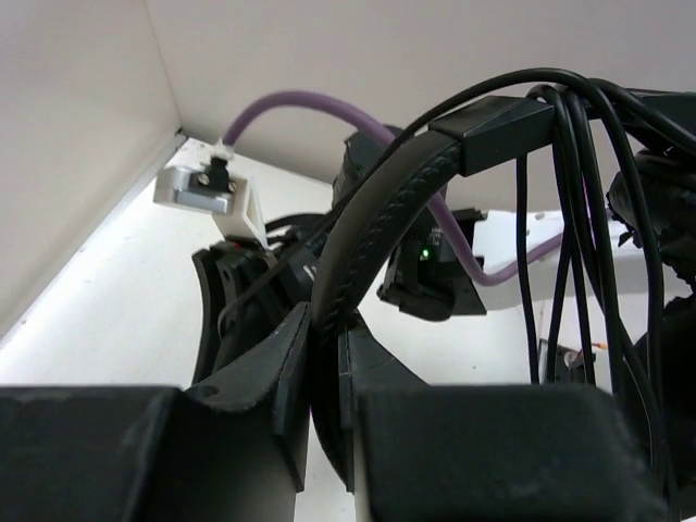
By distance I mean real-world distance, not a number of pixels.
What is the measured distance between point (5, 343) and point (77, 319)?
9.1cm

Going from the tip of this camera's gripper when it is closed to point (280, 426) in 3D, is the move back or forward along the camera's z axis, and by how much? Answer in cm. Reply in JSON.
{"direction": "back", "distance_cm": 8.6}

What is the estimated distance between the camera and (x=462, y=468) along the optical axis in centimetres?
3.1

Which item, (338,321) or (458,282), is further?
(458,282)

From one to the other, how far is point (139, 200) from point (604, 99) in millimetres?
743

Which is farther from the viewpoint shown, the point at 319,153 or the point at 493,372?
the point at 319,153

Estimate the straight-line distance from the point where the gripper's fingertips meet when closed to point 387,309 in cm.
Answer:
50.9

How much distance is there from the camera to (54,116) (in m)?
0.557

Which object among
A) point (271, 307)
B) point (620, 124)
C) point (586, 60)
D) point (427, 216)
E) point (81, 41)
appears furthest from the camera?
point (81, 41)

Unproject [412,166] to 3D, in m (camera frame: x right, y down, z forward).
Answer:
(0.015, -0.025, 0.106)

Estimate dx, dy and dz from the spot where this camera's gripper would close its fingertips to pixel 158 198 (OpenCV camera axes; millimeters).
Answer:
(-112, -58, 108)

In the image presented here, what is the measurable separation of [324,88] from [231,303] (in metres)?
0.493

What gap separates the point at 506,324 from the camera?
2.154 ft

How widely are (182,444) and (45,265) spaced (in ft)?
2.434

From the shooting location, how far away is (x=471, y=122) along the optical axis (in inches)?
4.14

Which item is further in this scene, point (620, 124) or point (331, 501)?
point (331, 501)

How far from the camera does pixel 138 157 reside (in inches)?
29.33

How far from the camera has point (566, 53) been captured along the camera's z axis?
0.505 metres

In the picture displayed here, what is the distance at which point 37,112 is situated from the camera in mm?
531

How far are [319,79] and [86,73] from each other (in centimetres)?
32.4

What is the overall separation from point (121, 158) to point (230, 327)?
1.867 ft

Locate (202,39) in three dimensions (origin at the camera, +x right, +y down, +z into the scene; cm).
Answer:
(-23.2, -35.6, 66.1)

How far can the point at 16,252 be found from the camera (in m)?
0.576

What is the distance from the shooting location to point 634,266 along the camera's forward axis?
0.868 feet

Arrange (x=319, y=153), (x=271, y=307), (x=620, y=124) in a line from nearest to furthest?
1. (x=620, y=124)
2. (x=271, y=307)
3. (x=319, y=153)

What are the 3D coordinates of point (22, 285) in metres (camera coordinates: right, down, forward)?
(-0.472, 0.026, 0.605)

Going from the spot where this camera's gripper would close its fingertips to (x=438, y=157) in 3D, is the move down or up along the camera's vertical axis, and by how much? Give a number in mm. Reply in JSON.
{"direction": "up", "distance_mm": 43}
